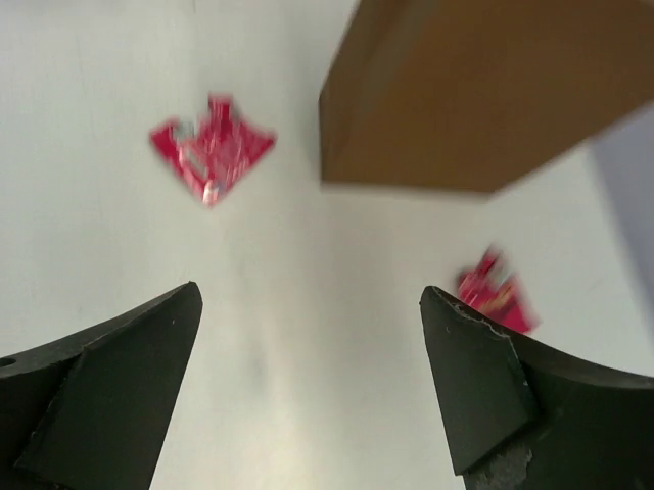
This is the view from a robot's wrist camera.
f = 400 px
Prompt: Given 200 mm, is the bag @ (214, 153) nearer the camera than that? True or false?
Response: false

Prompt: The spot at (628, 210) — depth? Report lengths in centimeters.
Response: 50.5 cm

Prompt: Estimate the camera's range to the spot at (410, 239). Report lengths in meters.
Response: 0.421 m

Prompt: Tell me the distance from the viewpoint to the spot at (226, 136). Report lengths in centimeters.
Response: 38.8 cm

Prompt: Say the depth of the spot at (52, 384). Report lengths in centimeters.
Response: 6.9 cm

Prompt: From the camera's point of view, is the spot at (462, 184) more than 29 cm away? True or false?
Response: true

